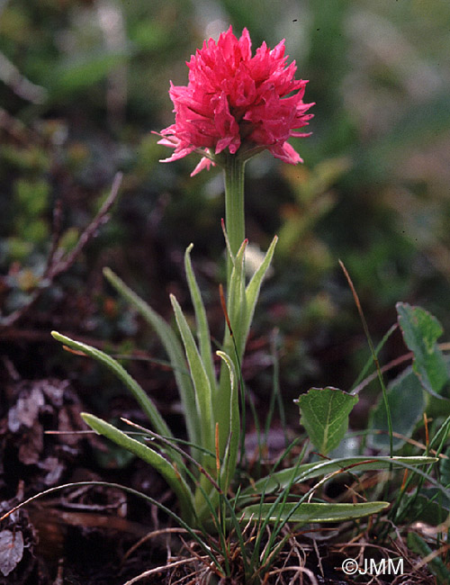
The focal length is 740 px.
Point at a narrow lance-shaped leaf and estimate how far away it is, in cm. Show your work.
Location: (231, 343)
Endpoints: (220, 454), (244, 240)
Size in the image = √((244 − 220)² + (454 − 240)²) = 215 px
Real size ≈ 3.2 cm
Depth = focal length × real size ÷ size in the image = 740 × 3.2 ÷ 215 = 11.0 cm
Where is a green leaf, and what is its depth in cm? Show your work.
Location: (325, 470)
Endpoints: (240, 493), (435, 457)
Size in the image = √((435 − 240)² + (493 − 457)²) = 198 px
Real size ≈ 2.9 cm
Depth = focal length × real size ÷ size in the image = 740 × 2.9 ÷ 198 = 10.8 cm
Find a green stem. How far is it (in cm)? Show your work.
Location: (234, 203)
Endpoints: (229, 283), (234, 155)
Size in the image = √((234 − 229)² + (283 − 155)²) = 128 px
Real size ≈ 1.9 cm
Depth = focal length × real size ÷ size in the image = 740 × 1.9 ÷ 128 = 11.0 cm
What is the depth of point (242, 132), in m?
0.10
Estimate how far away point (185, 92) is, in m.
0.10
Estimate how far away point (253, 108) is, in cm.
10.1
